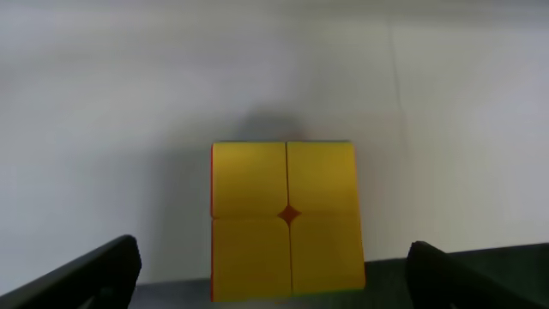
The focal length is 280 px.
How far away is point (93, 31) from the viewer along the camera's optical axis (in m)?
0.242

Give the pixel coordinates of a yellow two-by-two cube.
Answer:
[287,218]

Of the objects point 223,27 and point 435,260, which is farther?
point 223,27

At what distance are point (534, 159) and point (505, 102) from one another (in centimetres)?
6.3

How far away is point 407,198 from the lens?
0.254m

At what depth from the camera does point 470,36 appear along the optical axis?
0.297 meters

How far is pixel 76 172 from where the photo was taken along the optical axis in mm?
217

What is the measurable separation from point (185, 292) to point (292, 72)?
0.675 feet

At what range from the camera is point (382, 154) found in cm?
25.7

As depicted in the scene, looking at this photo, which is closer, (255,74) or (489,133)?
(255,74)

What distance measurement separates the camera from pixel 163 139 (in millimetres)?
231

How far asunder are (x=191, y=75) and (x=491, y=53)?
0.310 m

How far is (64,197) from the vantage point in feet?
0.696

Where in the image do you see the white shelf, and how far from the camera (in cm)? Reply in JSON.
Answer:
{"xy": [129, 129], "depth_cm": 22.9}

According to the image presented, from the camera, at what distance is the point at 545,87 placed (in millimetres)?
297

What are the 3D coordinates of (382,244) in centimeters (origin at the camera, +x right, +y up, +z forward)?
(9.5, -7.5, 24.3)

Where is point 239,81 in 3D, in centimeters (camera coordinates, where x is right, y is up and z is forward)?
(-3.0, 6.7, 25.2)

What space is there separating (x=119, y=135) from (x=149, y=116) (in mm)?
28

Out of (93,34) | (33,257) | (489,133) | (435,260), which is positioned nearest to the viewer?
(435,260)
